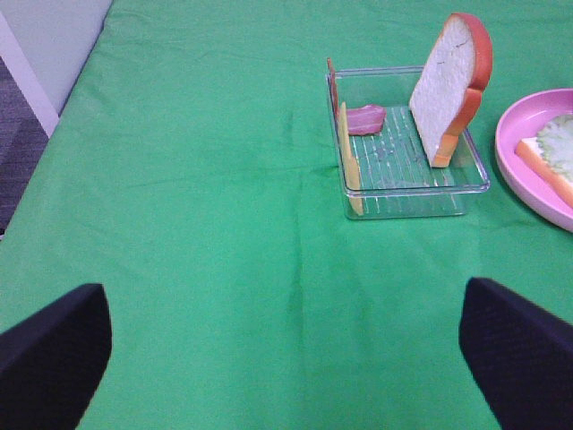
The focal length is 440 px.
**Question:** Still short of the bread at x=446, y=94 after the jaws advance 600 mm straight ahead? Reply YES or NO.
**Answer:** NO

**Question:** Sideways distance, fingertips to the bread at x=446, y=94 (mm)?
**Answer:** For the fingers to line up with the bread at x=446, y=94, the hand should shift 167 mm to the right.

